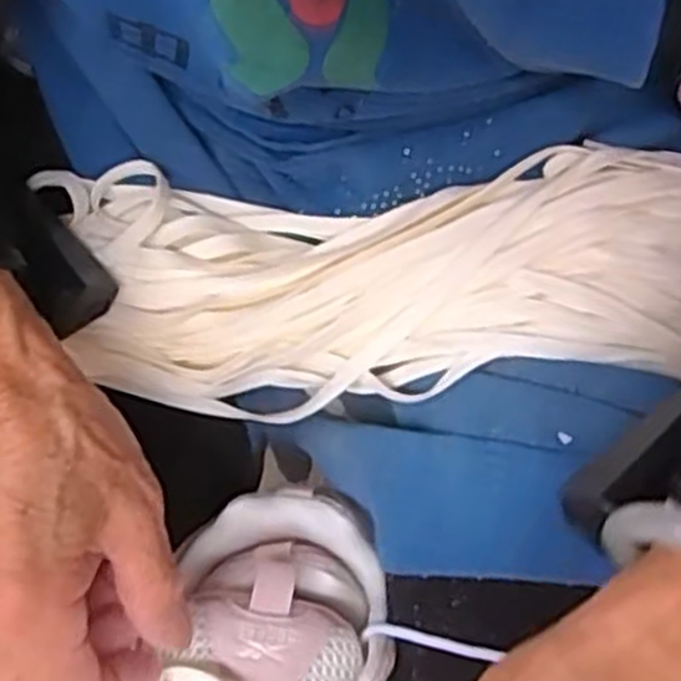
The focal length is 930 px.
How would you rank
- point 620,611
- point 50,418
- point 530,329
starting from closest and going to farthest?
point 620,611 < point 50,418 < point 530,329

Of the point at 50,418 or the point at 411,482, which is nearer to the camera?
the point at 50,418

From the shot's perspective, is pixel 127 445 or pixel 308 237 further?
pixel 308 237

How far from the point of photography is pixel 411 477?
1.187 feet

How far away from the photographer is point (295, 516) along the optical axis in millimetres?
390

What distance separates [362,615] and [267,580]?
45 mm

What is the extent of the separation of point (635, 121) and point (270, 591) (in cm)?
23.5

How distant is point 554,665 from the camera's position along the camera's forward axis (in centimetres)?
23.4

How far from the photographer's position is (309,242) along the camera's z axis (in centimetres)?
38.0

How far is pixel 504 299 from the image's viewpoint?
359 millimetres

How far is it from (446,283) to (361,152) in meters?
0.061

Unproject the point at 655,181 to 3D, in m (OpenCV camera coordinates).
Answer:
(0.123, -0.062, 0.364)

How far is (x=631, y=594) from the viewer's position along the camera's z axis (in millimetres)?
234

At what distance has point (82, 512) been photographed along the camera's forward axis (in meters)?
0.294

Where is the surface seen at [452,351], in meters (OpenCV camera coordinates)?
(0.043, 0.004, 0.362)

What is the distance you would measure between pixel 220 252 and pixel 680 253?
180mm

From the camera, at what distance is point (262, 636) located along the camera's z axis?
34.6 centimetres

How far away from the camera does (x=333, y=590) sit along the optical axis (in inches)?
14.75

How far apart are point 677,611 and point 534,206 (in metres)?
0.176

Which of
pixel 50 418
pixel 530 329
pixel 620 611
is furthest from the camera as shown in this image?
pixel 530 329

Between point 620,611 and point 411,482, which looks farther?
point 411,482

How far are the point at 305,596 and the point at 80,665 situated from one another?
0.317 ft

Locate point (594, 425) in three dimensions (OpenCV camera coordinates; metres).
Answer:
(0.093, 0.031, 0.346)
